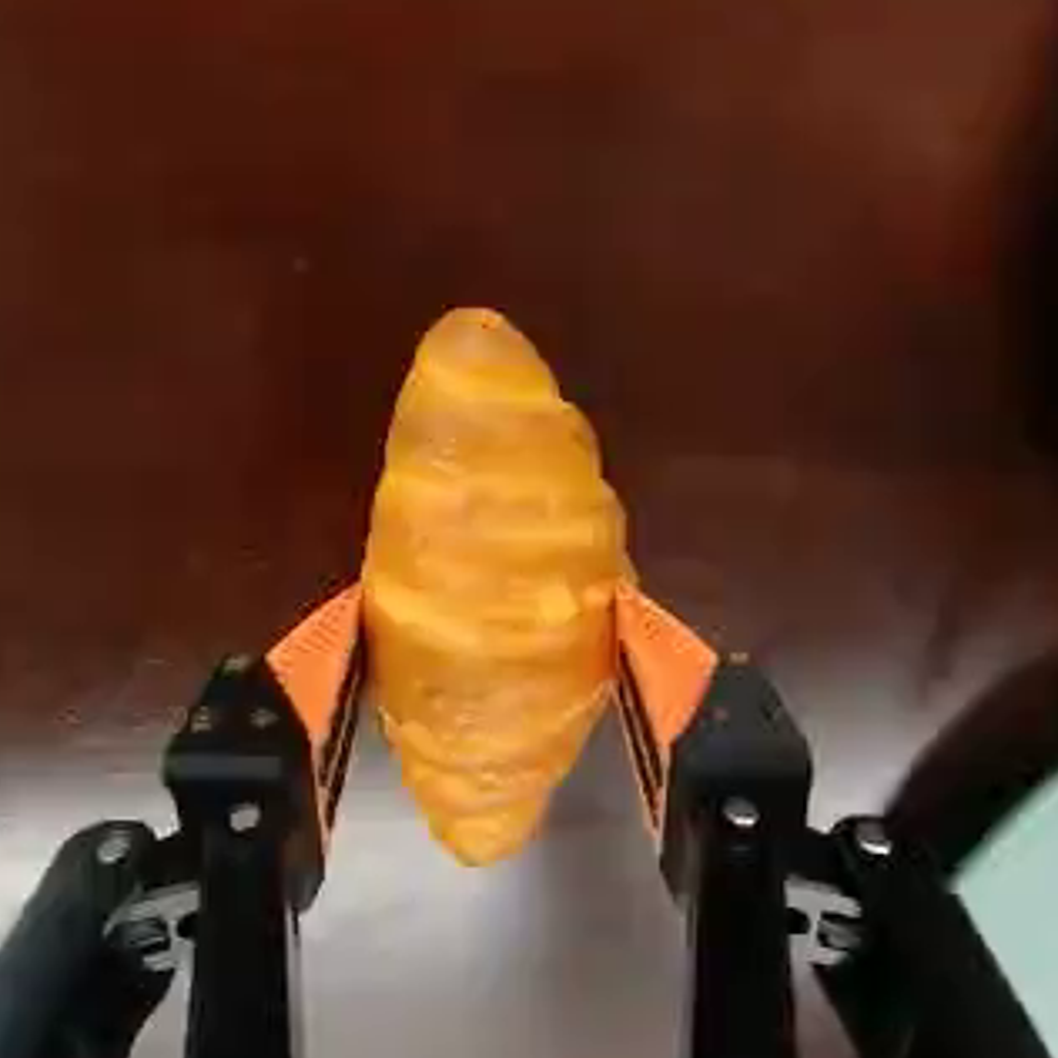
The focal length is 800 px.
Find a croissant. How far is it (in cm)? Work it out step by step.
Position in the image: (497, 547)
Edge pixels: (366, 572), (612, 603)
Size in pixels = √((612 − 366)² + (603 − 572)²) = 248 px
True size ≈ 5.5 cm
Distance from the camera = focal length × true size / size in pixels = 800 × 5.5 / 248 = 17.7 cm
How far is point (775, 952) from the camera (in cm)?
10.5
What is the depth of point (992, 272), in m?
0.214
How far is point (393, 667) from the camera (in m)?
0.183
